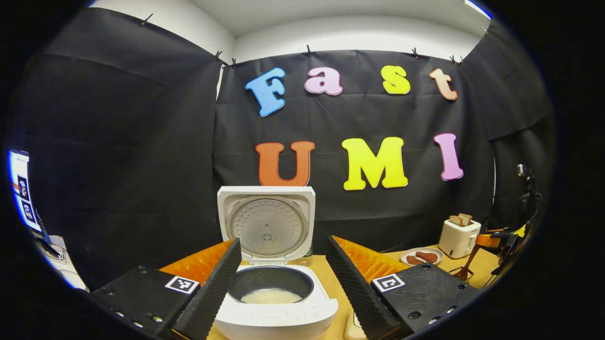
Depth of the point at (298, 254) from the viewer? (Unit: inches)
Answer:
I'd estimate 16.6 inches.
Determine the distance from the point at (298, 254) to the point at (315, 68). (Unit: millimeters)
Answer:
I get 1123 millimeters.
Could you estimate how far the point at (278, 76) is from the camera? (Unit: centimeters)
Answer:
It's 99.5 centimeters away.
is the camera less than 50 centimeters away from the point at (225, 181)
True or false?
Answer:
False.
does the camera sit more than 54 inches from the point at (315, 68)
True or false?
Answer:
False.
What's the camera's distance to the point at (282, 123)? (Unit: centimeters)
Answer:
The depth is 98.5 centimeters.
